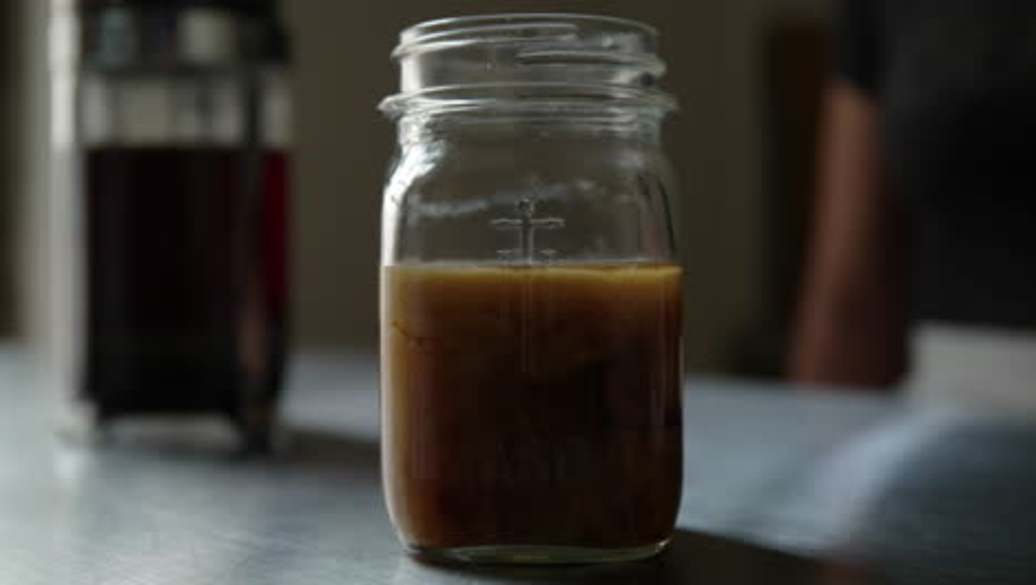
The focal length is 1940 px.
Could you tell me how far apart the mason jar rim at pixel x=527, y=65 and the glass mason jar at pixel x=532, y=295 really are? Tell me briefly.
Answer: Around 0.061 m.
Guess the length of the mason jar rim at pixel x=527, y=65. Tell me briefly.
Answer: About 0.067 m.
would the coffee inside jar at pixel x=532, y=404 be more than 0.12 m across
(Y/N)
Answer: N
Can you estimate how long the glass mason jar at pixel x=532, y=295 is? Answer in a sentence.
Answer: I'd put the glass mason jar at pixel x=532, y=295 at 0.134 m.
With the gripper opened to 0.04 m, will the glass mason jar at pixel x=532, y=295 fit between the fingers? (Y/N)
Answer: N
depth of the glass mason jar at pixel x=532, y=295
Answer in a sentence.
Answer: It's 0.467 m away.
